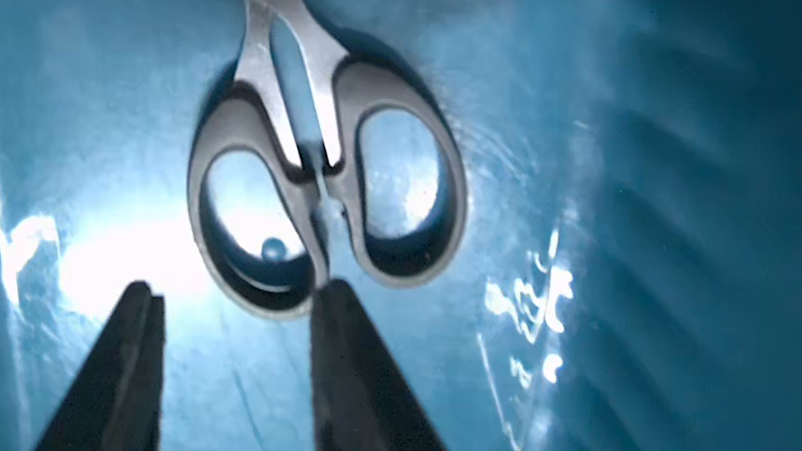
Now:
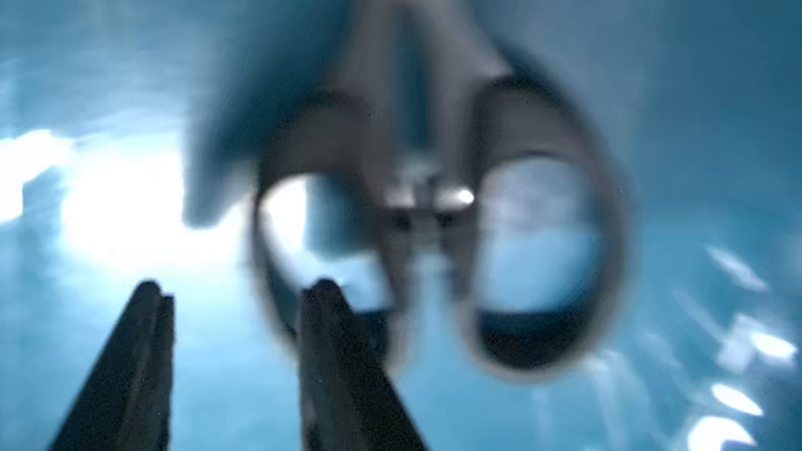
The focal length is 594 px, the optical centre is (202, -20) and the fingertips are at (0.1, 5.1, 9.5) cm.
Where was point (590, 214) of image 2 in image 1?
[429, 145]
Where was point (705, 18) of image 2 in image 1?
out of view
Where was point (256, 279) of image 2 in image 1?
[205, 247]
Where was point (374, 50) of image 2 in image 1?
[257, 55]
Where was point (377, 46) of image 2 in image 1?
[260, 51]
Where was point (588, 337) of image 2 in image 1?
[453, 241]
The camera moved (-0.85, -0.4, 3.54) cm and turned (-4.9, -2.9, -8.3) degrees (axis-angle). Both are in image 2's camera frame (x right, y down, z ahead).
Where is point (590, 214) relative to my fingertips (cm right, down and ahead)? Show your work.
Same point in image 1: (429, 145)
Lens distortion: small
Corrected for the turn = (429, 145) rotated by (4.9, 2.9, 8.3) degrees = (436, 127)
Disparity in x = 436 - 590 = -154 px
Pixels from centre = 436 - 202 = 234 px
Depth = (focal length * move right - pixels from centre * move ahead) / disparity = (594 * (-0.85) - 234 * 3.54) / (-154) = (-504.9 - 828.36) / (-154) = -1333.26 / (-154) = 8.7 cm
Right of the camera ~ 5.6 cm
Down from the camera ~ 3.2 cm
From the fingertips = (right, down, depth) - fingertips = (5.6, 3.2, 8.7) - (0.1, 5.1, 9.5) = (5.5, -1.9, -0.8) cm
Between the fingers? no
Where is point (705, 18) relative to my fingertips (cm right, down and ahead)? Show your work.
Same point in image 1: out of view, so can't triangulate
Depth by eye ~ 8.3 cm
Right of the camera = (x - centre x) * depth / focal length = (705 - 202) * 8.3 / 594 = 7.0 cm
Down from the camera = (y - centre y) * depth / focal length = (18 - (-20)) * 8.3 / 594 = 0.5 cm
From the fingertips = (right, down, depth) - fingertips = (7.0, 0.5, 8.3) - (0.1, 5.1, 9.5) = (6.9, -4.6, -1.2) cm
Between the fingers? no
